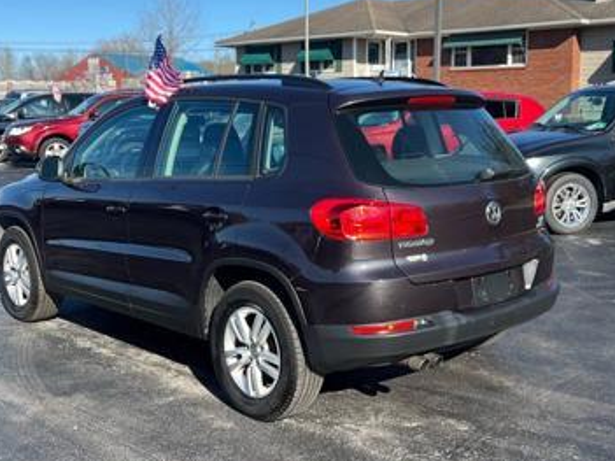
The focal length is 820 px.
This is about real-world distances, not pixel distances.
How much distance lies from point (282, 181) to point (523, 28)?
29.1 m

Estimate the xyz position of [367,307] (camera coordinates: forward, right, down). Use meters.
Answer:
(3.96, 0.29, 0.37)

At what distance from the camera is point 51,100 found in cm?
2167

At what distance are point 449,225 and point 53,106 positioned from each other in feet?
62.8

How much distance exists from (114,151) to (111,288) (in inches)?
36.4

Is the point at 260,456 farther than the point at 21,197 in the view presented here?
No

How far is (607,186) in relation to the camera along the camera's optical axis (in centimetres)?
981

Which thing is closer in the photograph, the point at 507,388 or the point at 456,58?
the point at 507,388

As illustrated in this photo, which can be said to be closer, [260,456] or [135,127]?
[260,456]

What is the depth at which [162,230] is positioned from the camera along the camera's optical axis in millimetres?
4950

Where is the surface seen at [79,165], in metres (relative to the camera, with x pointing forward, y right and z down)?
(5.84, -1.60, -0.46)

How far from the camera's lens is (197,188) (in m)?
4.73

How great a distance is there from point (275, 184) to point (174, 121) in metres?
1.16

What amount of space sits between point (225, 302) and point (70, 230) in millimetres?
1785

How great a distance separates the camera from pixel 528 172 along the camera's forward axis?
187 inches

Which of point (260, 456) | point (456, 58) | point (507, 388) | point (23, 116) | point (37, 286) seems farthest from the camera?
point (456, 58)

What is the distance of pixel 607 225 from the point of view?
33.9 ft

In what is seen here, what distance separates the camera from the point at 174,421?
14.8 feet

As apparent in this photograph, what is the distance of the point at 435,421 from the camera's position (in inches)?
173

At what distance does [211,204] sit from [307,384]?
1133 mm

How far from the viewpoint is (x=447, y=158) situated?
443cm

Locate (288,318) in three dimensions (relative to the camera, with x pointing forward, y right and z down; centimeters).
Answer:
(422, -10, 45)

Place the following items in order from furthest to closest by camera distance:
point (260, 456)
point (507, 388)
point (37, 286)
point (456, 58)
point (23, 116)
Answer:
point (456, 58) > point (23, 116) > point (37, 286) > point (507, 388) > point (260, 456)
